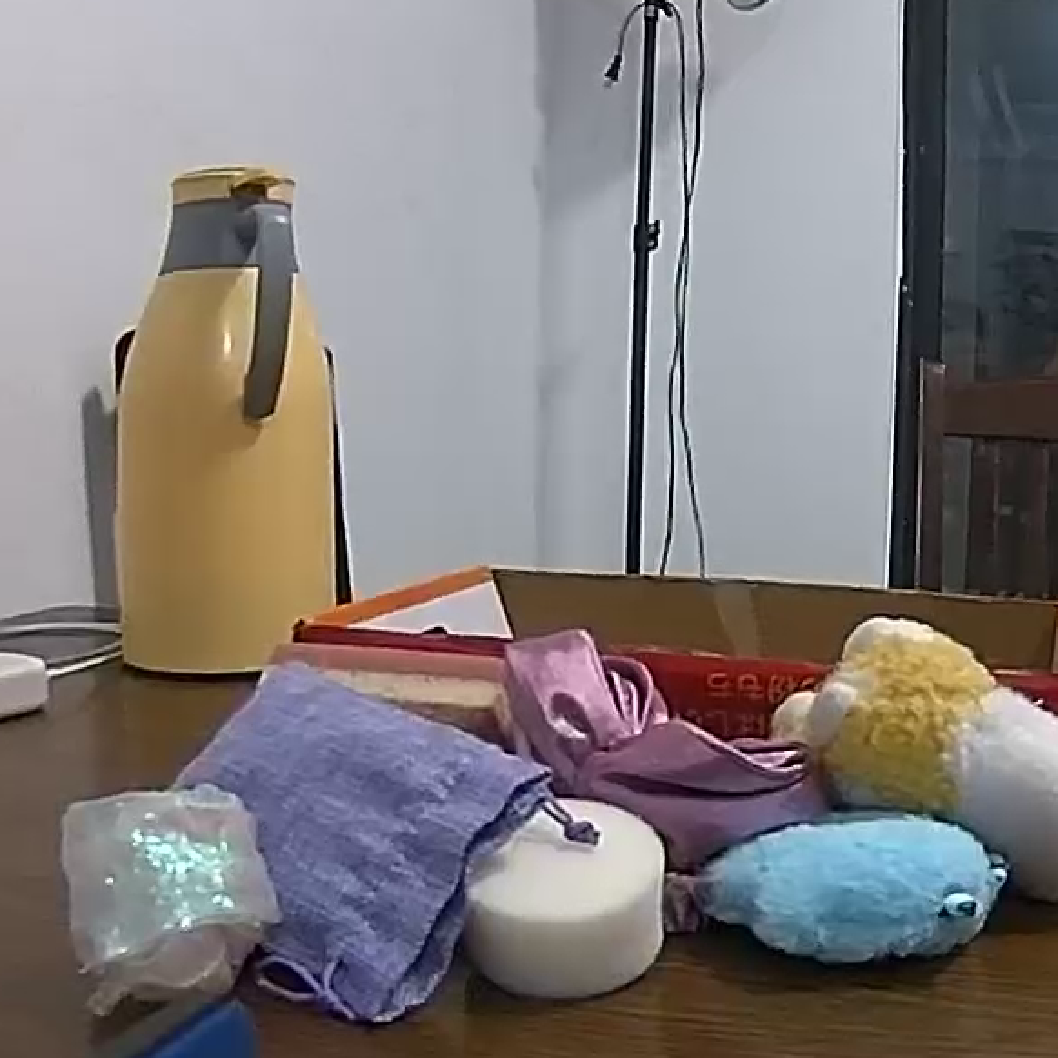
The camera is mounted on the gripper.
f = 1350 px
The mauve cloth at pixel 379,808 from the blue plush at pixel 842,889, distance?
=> Approximately 13.5 centimeters.
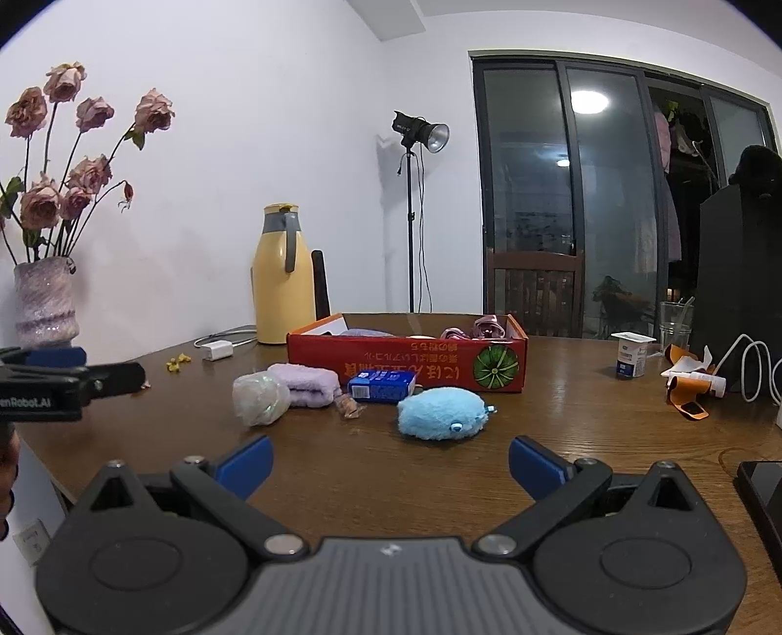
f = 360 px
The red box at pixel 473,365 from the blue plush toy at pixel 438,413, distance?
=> Approximately 14.2 centimeters.
